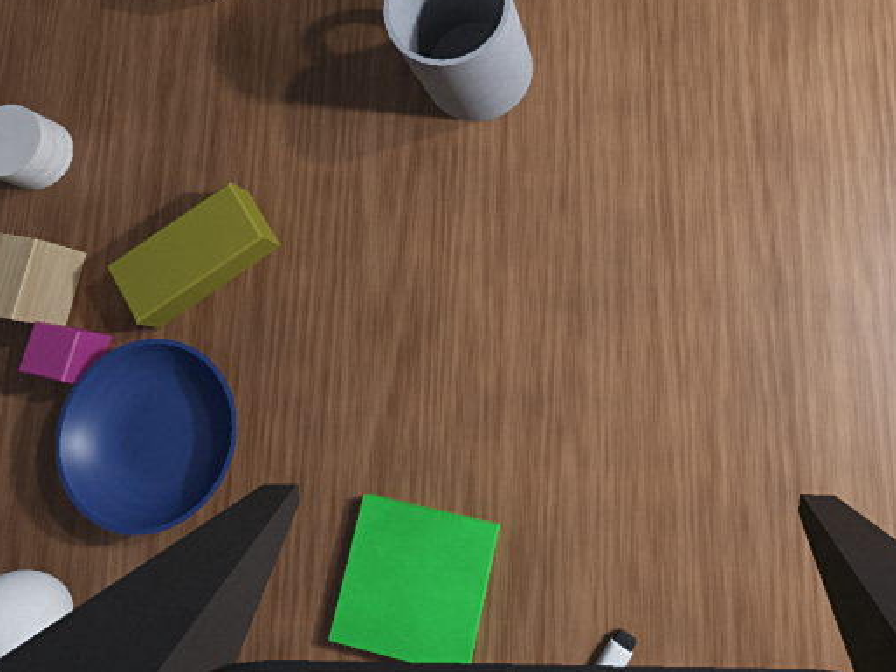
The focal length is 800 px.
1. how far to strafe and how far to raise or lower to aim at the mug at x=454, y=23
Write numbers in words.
Left by six centimetres, then up by eight centimetres.
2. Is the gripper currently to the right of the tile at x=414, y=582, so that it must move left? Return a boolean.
True
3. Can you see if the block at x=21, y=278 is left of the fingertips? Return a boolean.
True
